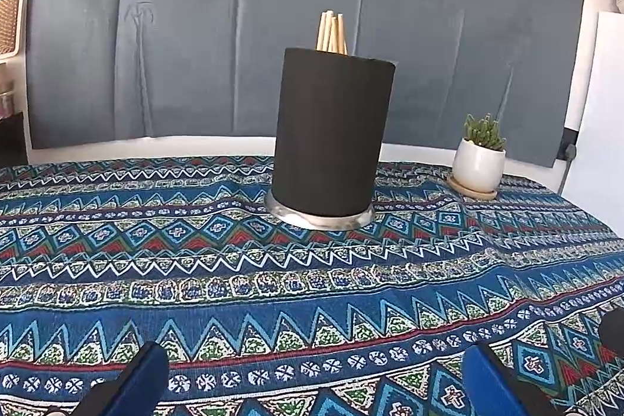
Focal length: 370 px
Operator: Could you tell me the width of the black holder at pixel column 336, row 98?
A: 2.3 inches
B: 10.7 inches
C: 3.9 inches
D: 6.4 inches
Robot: C
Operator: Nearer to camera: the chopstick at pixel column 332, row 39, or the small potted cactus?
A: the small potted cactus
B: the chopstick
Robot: B
